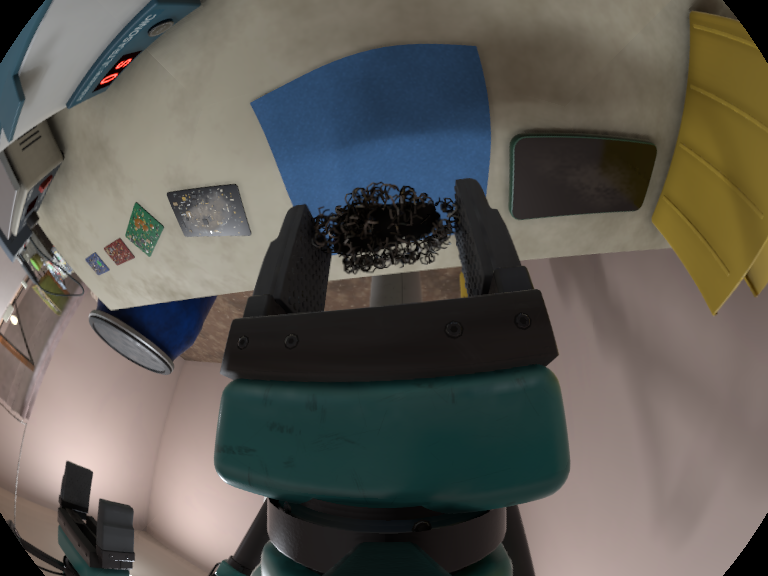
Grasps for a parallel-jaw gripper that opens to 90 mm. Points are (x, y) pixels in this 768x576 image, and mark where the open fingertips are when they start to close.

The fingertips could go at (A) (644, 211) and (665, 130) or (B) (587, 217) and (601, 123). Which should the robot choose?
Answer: B

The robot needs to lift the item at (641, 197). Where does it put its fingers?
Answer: [[579, 218], [596, 122]]

